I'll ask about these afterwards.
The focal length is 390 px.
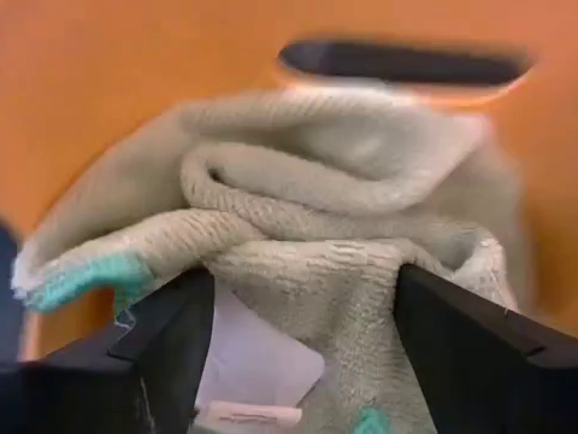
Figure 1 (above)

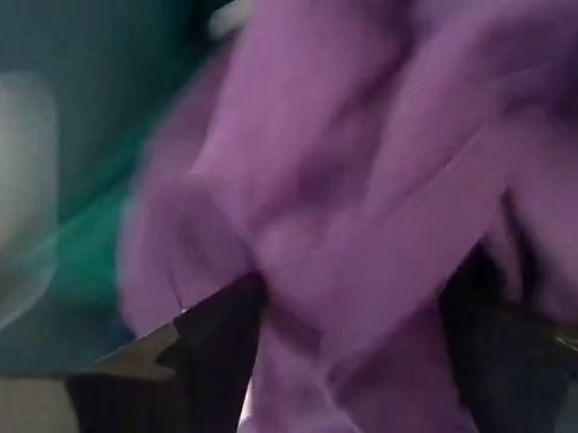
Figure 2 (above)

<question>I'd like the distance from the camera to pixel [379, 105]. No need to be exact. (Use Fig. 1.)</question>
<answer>106 mm</answer>
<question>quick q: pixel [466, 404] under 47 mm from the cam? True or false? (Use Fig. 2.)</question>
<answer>False</answer>
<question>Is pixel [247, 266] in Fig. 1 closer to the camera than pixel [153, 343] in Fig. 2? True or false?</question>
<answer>False</answer>
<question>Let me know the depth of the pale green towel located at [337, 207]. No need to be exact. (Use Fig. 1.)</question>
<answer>105 mm</answer>
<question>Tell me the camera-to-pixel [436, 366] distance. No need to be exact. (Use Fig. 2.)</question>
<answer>91 mm</answer>
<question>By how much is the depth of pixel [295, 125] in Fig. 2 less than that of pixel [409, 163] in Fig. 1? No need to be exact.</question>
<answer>21 mm</answer>
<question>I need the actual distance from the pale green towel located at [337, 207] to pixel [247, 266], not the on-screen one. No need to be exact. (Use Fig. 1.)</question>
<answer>29 mm</answer>
